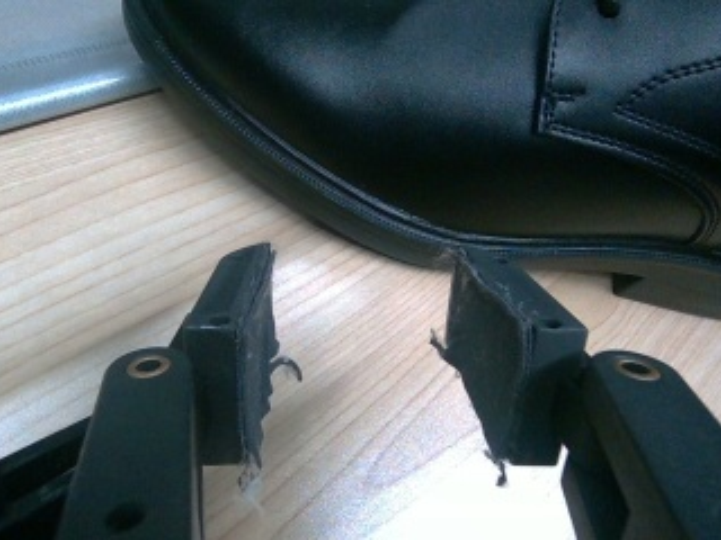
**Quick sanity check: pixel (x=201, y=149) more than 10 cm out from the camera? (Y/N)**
Y

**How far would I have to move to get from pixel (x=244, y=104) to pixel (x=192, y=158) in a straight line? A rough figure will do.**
roughly 3 cm

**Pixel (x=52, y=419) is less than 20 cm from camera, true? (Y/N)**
Y

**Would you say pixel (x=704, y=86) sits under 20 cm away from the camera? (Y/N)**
Y

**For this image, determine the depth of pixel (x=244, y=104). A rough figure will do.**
roughly 15 cm

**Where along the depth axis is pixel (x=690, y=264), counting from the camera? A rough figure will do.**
roughly 18 cm

